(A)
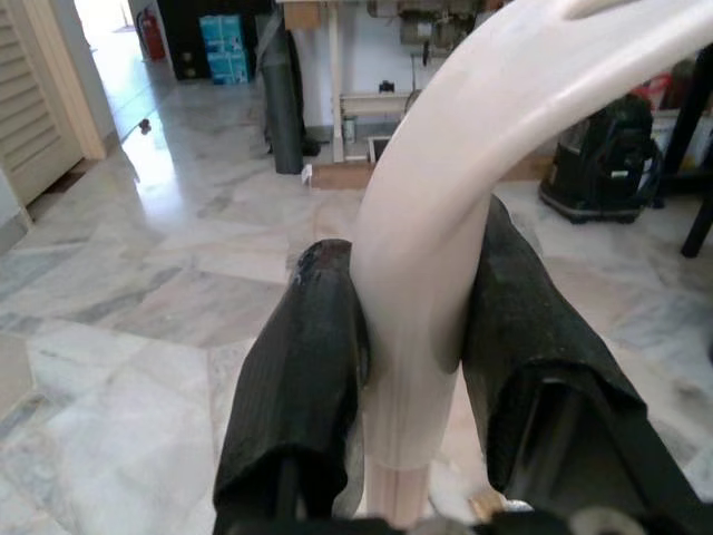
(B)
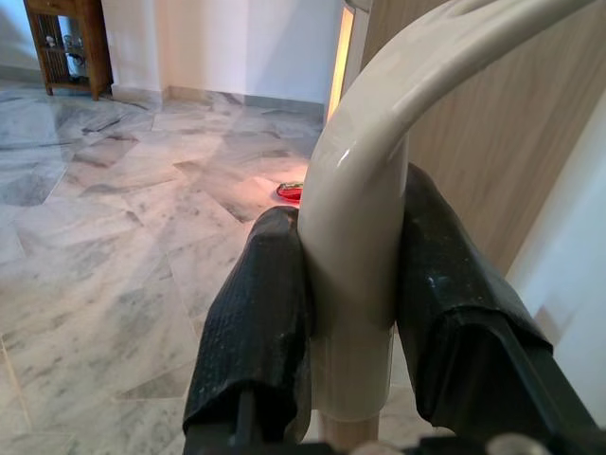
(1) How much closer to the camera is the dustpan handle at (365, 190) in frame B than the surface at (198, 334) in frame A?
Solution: 43.2 in
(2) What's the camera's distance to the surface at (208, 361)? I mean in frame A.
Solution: about 42.5 in
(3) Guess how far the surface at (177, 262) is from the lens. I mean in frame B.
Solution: about 48.8 in
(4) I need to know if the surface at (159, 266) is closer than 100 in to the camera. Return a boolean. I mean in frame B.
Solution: true
